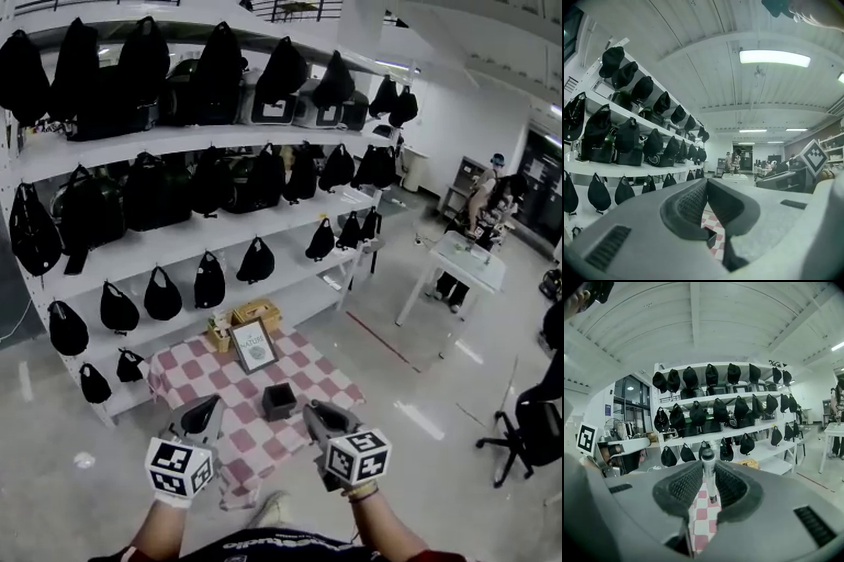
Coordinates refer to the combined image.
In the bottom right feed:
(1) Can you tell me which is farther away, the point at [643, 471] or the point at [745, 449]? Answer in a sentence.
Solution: That's the point at [643, 471].
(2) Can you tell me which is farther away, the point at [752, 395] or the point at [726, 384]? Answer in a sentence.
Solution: That's the point at [726, 384].
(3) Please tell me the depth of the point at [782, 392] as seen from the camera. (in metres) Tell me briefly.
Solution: 0.868 m.
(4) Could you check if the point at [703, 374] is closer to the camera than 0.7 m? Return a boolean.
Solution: False
